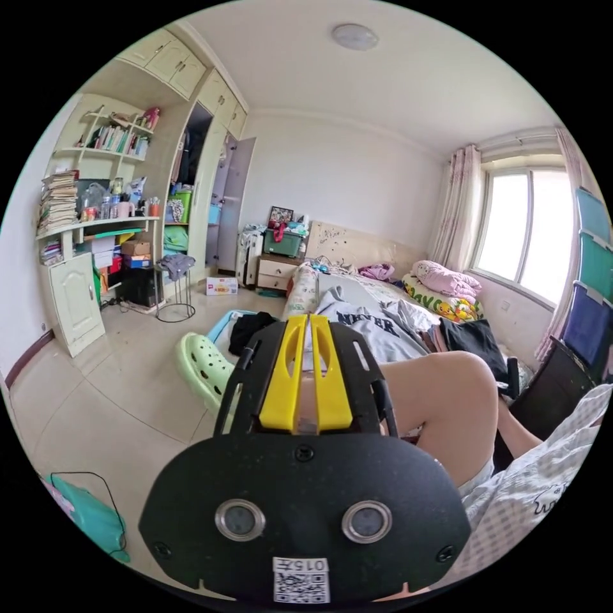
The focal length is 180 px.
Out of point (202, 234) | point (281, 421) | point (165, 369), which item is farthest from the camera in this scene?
point (202, 234)

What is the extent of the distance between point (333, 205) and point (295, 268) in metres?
1.174

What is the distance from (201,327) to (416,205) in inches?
134.32

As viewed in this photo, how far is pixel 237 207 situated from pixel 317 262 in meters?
1.559

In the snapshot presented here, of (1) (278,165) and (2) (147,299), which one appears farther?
(1) (278,165)

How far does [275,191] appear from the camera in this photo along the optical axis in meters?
2.267

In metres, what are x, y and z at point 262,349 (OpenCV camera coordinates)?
(-0.025, 0.020, 0.092)

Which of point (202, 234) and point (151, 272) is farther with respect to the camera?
point (202, 234)

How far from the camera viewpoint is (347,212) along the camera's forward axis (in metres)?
2.387

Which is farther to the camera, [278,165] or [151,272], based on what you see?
[278,165]

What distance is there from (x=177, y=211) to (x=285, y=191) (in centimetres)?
150.9

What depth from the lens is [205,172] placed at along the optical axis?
5.247 ft

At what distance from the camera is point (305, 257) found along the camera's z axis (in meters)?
2.469

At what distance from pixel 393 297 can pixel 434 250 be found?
163.1cm

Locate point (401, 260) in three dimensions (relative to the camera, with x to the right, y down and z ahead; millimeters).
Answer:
(1510, -843, 2596)

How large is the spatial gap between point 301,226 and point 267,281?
0.871 metres

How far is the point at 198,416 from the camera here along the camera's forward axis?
2.732 feet

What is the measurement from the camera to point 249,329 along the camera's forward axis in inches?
39.42

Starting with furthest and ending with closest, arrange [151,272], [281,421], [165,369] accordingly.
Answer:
[151,272]
[165,369]
[281,421]

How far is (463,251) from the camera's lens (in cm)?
175.9

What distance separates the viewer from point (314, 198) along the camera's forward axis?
231.2 centimetres

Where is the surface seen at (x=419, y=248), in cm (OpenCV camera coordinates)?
(188.4, -107.7, 258.0)

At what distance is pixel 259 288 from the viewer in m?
2.299
